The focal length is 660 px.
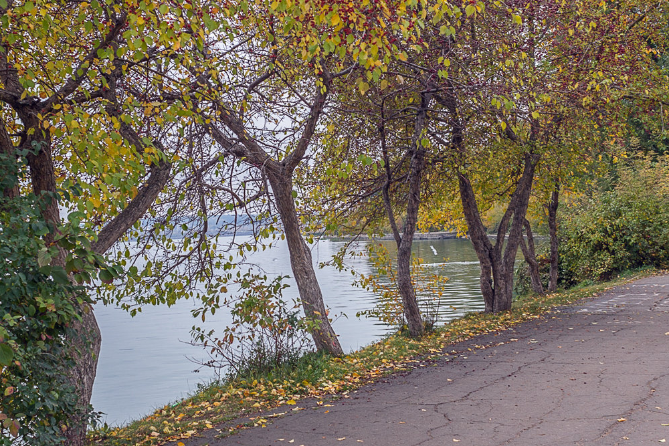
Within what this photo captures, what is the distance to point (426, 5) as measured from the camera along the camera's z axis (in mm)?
5814

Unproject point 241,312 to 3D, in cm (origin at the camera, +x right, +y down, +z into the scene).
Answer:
(-122, 119, 885)

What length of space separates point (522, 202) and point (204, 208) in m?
7.69

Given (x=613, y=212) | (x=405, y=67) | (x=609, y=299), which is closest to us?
(x=405, y=67)

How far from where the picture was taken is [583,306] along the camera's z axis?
14823mm

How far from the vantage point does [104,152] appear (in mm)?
5305

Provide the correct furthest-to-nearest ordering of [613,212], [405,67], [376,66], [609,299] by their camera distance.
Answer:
[613,212] > [609,299] > [405,67] > [376,66]

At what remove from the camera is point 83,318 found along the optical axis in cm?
464

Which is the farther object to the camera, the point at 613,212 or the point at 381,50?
the point at 613,212

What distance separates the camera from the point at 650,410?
6.30 m

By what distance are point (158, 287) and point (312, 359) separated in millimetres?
2390

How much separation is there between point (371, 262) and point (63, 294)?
9120 millimetres

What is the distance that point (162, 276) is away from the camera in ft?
30.0

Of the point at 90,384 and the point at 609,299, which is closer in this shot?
the point at 90,384

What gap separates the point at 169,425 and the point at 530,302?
12211mm

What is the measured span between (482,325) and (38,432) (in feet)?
31.2

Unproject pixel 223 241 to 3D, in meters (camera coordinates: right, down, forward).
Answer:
(-1.66, 0.28, 9.97)

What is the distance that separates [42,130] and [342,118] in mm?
5550

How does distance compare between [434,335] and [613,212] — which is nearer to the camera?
[434,335]

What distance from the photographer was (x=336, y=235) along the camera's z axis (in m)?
13.1

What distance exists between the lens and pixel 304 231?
11.2 metres

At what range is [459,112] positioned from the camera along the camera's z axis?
453 inches

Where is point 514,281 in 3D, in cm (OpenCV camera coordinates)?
(691, 223, 2530)
